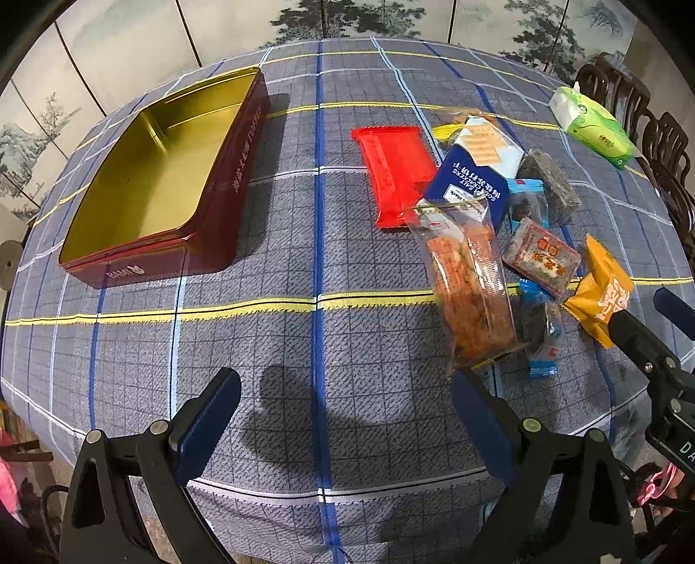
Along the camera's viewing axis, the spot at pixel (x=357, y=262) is 16.2 centimeters out.
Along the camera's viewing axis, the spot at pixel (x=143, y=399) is 13.6 centimeters out.
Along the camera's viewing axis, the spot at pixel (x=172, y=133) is 24.5 centimeters out.
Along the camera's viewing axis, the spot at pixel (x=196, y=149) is 22.3 centimeters out.
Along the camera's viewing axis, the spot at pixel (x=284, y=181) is 19.1 centimeters out.
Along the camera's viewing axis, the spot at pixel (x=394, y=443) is 12.3 centimeters out.
